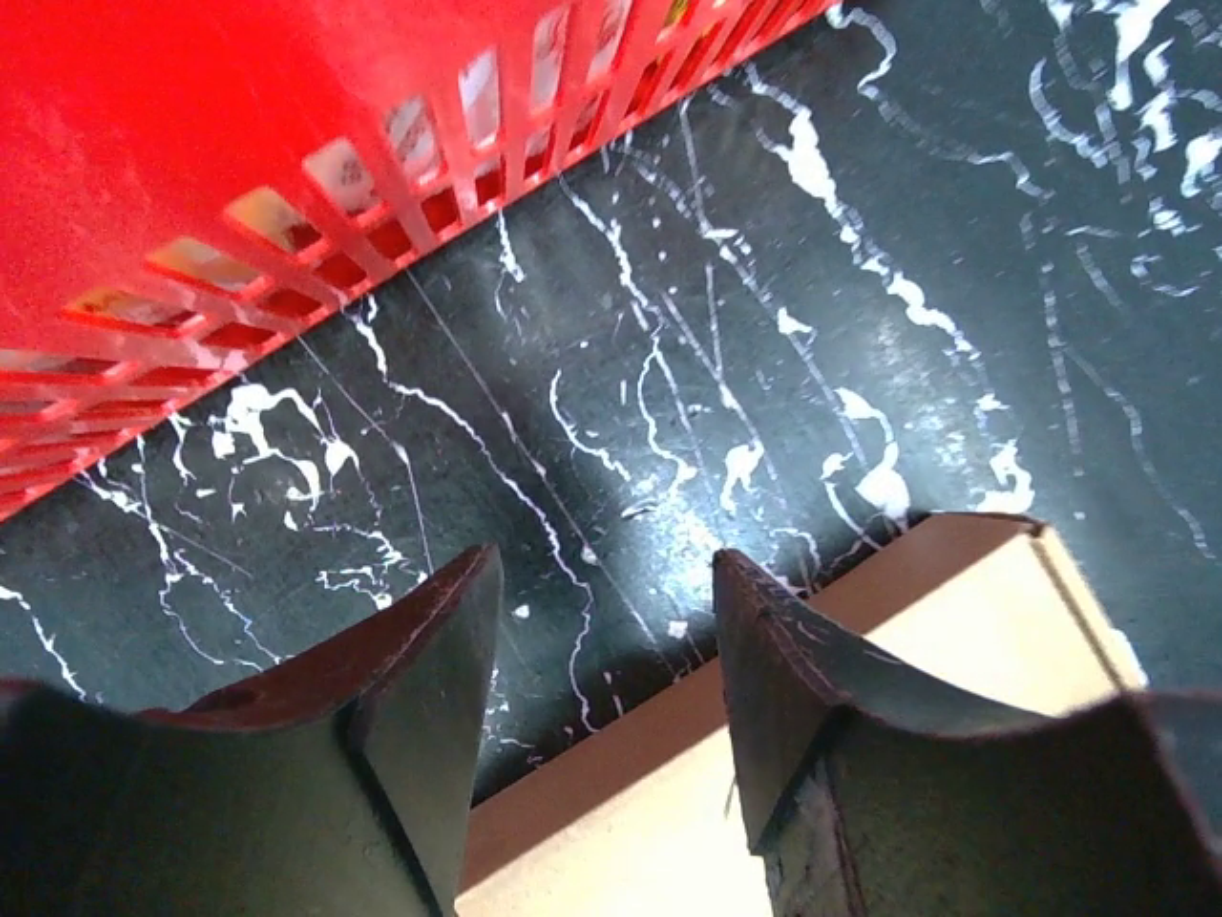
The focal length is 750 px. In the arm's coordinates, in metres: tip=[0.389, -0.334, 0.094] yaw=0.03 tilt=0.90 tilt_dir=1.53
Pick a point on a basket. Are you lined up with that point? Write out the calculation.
Basket: at (226, 167)
Spot straight below the gripper: (583, 534)
Offset right in the image ≈ -0.059 m
Offset up in the image ≈ 0.061 m
Image right, in the arm's axes = (cos(yaw), sin(yaw)) = (cos(0.03), sin(0.03)) = (1.000, 0.030)
Image up, in the arm's axes = (-sin(yaw), cos(yaw)) = (-0.030, 1.000)
Move = offset right × image right + offset up × image up = -0.059 × (1.000, 0.030) + 0.061 × (-0.030, 1.000) = (-0.061, 0.059) m
Goal = tip + move = (0.389, -0.334) + (-0.061, 0.059) = (0.328, -0.275) m
Length of the move = √((-0.061)² + 0.059²) = 0.085 m
Lined up (within 0.02 m)? 0.085 ≥ 0.02, so no
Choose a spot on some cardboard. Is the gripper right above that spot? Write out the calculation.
Cardboard: at (625, 826)
Spot straight below the gripper: (583, 534)
Offset right in the image ≈ 0.008 m
Offset up in the image ≈ -0.067 m
Image right, in the arm's axes = (cos(yaw), sin(yaw)) = (cos(0.03), sin(0.03)) = (1.000, 0.030)
Image up, in the arm's axes = (-sin(yaw), cos(yaw)) = (-0.030, 1.000)
Move = offset right × image right + offset up × image up = 0.008 × (1.000, 0.030) + (-0.067) × (-0.030, 1.000) = (0.010, -0.067) m
Goal = tip + move = (0.389, -0.334) + (0.010, -0.067) = (0.399, -0.401) m
Length of the move = √(0.010² + (-0.067)²) = 0.068 m
Lined up (within 0.02 m)? 0.068 ≥ 0.02, so no
